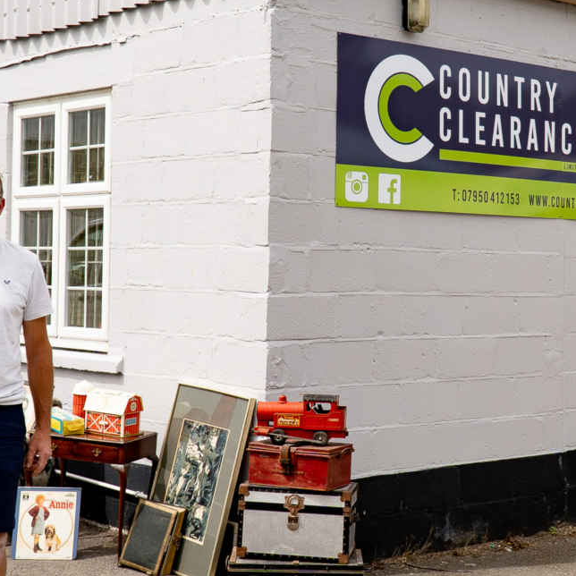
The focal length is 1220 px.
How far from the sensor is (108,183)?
314 inches

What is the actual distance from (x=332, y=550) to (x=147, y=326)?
2067mm

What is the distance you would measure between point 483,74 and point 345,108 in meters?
1.13

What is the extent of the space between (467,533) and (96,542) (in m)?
2.31

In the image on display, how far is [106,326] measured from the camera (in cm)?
798

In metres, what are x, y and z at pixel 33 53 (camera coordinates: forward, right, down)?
(8.52, -1.78, -1.65)

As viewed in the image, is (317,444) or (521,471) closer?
(317,444)

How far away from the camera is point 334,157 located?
6979 millimetres

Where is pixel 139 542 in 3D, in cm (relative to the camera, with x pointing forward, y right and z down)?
(698, -84, 145)

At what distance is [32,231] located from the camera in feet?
28.5

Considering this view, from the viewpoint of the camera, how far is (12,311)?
4812mm

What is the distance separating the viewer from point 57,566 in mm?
6992

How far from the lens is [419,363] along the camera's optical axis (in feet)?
24.3

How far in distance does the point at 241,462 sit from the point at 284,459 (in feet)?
1.81

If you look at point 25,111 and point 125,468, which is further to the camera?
point 25,111

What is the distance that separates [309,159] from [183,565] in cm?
237

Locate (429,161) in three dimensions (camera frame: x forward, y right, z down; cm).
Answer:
(739, 86, -77)

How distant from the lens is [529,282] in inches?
314

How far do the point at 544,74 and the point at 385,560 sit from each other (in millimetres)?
3285

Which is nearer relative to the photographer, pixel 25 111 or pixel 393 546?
pixel 393 546

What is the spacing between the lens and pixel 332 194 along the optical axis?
697 cm
